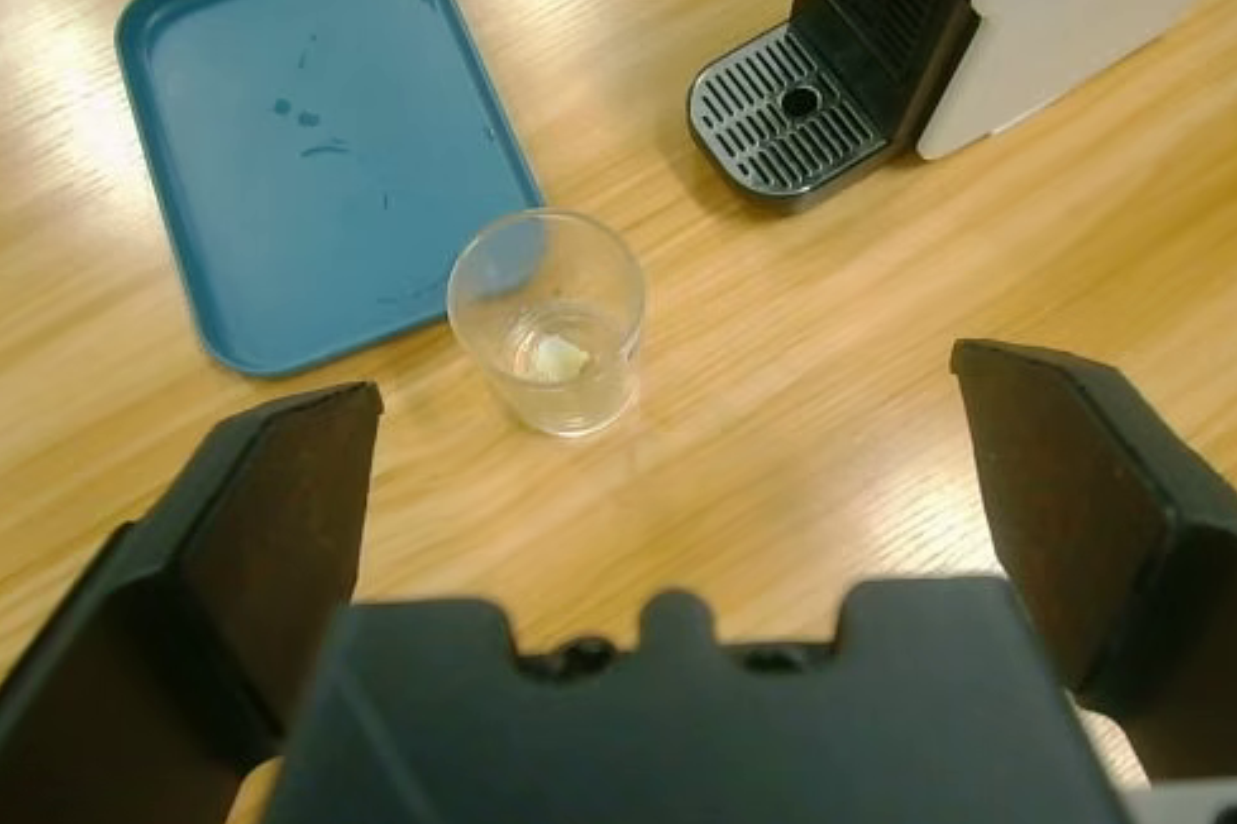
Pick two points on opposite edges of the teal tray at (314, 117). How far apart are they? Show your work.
True size ≈ 17.3 cm
Edge pixels: (160, 201), (491, 81)
Size in pixels = √((491 − 160)² + (201 − 81)²) = 352 px
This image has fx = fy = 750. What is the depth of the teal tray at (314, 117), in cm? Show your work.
Depth = focal length × true size / size in pixels = 750 × 17.3 / 352 = 36.9 cm
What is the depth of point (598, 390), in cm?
31.2
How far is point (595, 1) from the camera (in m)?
0.407
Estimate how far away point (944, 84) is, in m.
0.326
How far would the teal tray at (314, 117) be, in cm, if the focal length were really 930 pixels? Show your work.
Depth = focal length × true size / size in pixels = 930 × 17.3 / 352 = 45.7 cm
